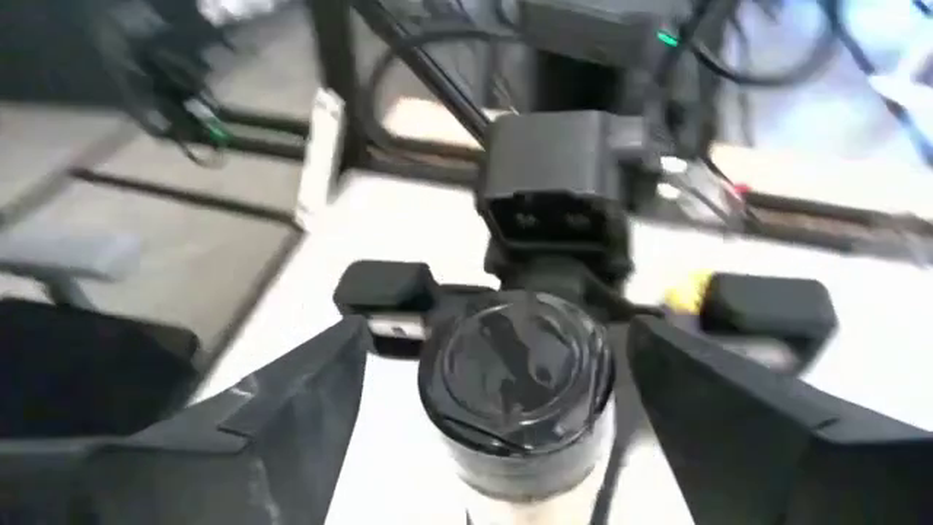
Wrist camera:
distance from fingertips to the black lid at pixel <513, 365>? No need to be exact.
about 1 cm
